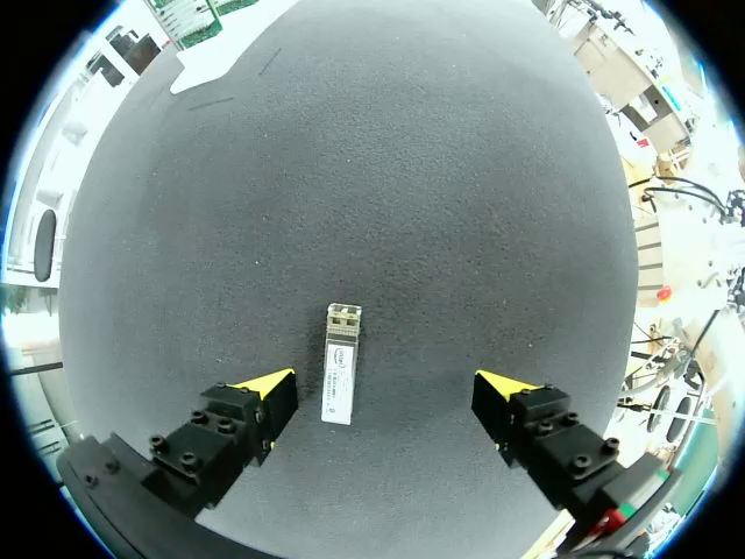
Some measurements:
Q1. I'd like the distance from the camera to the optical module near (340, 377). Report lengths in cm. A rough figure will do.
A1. It's about 10 centimeters away.

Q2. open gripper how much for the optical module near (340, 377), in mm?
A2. Best guess: 14 millimeters.

